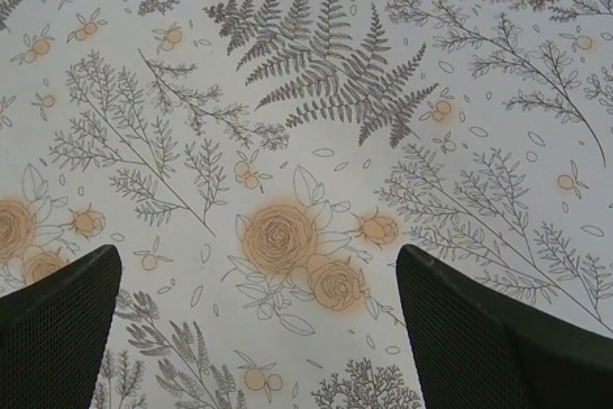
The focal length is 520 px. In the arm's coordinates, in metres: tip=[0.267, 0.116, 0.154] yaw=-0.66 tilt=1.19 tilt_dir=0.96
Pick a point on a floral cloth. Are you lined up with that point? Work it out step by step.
Floral cloth: pixel (254, 80)
Spot straight below the gripper: (289, 304)
Error right in the picture ≈ -0.020 m
Error up in the picture ≈ 0.137 m
Picture right, in the arm's axes = (cos(yaw), sin(yaw)) = (cos(-0.66), sin(-0.66)) = (0.790, -0.613)
Picture up, in the arm's axes = (-sin(yaw), cos(yaw)) = (0.613, 0.790)
Move = error right * picture right + error up * picture up = -0.020 * (0.790, -0.613) + 0.137 * (0.613, 0.790) = (0.068, 0.120) m
New position = tip + move = (0.267, 0.116) + (0.068, 0.120) = (0.335, 0.236) m
Length of the move = sqrt(0.068^2 + 0.120^2) = 0.138 m
Lined up (within 0.02 m)? 0.138 >= 0.02, so no
